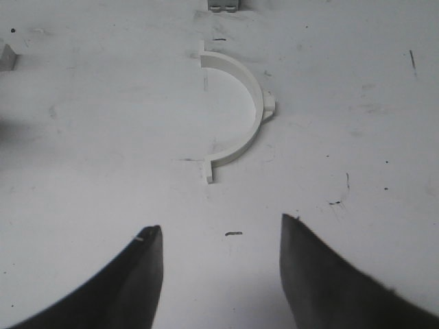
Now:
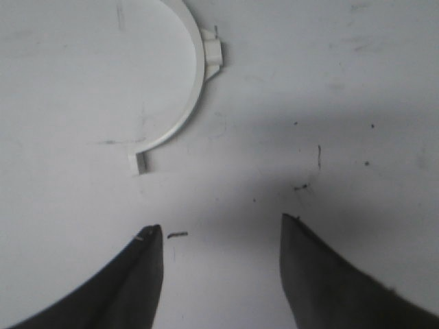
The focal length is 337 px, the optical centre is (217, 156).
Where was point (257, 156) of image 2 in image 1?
[299, 177]
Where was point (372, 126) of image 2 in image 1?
[387, 162]
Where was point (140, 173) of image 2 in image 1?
[208, 183]
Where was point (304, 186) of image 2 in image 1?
[337, 202]
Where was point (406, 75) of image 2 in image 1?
[407, 129]
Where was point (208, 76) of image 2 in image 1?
[264, 117]
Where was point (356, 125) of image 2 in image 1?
[374, 161]
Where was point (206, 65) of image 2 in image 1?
[264, 110]
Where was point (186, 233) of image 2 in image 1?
[241, 232]
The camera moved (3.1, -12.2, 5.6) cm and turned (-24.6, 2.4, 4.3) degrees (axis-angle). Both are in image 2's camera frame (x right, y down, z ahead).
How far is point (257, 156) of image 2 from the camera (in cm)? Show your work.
In image 1: (299, 177)
Lens distortion: small
Corrected for the turn = (299, 177) rotated by (24.6, -2.4, -4.3) degrees = (285, 21)
Parallax in y = 21 − 156 = -135 px
Pixels from centre = 21 − 156 = -135 px
Depth = (focal length × move down − pixels from centre × move ahead) ÷ parallax = (337 × (-12.2) − (-135) × 5.6) ÷ (-135) = (-4111.4 − (-756)) ÷ (-135) = -3355.4 ÷ (-135) = 24.9 cm
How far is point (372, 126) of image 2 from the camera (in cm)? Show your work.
In image 1: (387, 162)
Lens distortion: small
Corrected for the turn = (387, 162) rotated by (24.6, -2.4, -4.3) degrees = (379, -3)
Parallax in y = -3 − 126 = -129 px
Pixels from centre = -3 − 156 = -159 px
Depth = (focal length × move down − pixels from centre × move ahead) ÷ parallax = (337 × (-12.2) − (-159) × 5.6) ÷ (-129) = (-4111.4 − (-890.4)) ÷ (-129) = -3221 ÷ (-129) = 25.0 cm
